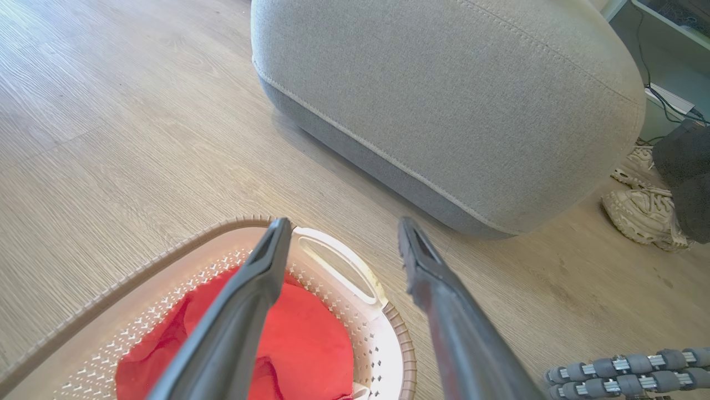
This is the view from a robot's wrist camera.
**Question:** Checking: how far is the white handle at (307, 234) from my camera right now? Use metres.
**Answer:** Roughly 0.263 metres from the viewpoint.

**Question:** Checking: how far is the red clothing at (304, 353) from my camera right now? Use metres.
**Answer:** Roughly 0.259 metres from the viewpoint.

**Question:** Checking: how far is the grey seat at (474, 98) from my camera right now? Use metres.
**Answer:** Roughly 0.322 metres from the viewpoint.

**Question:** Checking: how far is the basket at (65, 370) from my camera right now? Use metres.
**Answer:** Roughly 0.185 metres from the viewpoint.

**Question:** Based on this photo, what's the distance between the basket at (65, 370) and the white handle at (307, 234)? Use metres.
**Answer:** roughly 0.206 metres

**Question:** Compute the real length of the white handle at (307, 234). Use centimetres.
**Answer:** close to 10.9 centimetres

